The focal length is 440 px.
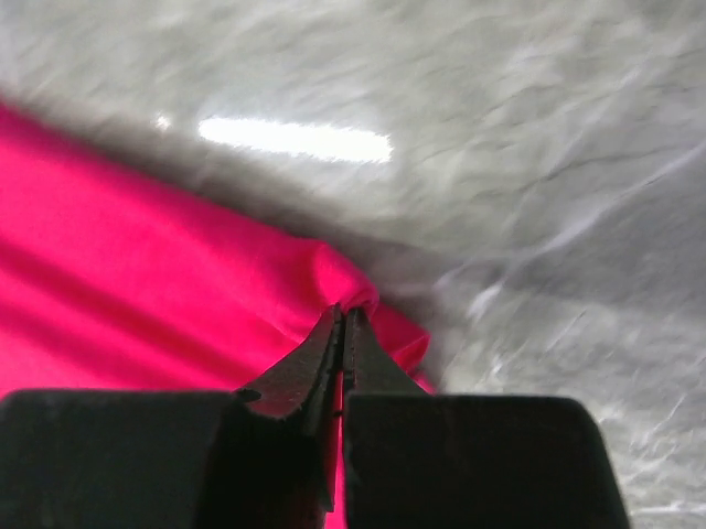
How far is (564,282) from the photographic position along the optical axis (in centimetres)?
14.5

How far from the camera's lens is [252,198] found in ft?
0.561

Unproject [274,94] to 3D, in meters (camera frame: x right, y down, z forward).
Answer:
(-0.029, -0.056, 0.143)

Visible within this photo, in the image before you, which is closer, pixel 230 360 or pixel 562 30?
pixel 562 30

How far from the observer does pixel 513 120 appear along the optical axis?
12.2 cm

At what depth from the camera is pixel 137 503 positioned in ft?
0.096

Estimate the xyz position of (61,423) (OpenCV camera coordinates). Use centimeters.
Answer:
(-2.3, 1.2, 3.3)

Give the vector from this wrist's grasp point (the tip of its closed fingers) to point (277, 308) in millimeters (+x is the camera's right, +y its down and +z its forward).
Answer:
(-28, 0, 24)

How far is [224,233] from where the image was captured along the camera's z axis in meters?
0.178

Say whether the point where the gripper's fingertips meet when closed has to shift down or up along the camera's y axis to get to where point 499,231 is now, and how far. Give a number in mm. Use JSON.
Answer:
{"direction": "up", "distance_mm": 28}

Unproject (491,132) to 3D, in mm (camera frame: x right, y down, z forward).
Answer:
(38, -38, 126)

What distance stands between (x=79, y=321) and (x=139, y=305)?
50mm

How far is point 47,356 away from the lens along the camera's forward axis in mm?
259

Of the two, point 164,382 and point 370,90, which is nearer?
point 370,90

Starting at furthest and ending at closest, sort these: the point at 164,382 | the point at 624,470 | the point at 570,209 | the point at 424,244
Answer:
the point at 164,382 > the point at 624,470 > the point at 424,244 > the point at 570,209

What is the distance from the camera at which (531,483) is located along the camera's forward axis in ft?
0.098

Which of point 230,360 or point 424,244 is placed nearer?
point 424,244

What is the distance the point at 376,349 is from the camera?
103 mm

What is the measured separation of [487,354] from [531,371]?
0.060ft

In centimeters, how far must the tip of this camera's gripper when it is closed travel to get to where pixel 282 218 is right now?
4.9

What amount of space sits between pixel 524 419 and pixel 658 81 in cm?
11.1

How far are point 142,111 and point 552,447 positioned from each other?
18.1 centimetres

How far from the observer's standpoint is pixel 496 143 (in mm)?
127

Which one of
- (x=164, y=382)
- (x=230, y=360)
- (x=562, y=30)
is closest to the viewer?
(x=562, y=30)

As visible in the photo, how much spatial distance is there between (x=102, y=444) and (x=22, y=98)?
8.46 inches

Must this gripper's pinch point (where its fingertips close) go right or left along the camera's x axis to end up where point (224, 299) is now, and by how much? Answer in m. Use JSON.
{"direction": "left", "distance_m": 0.057}
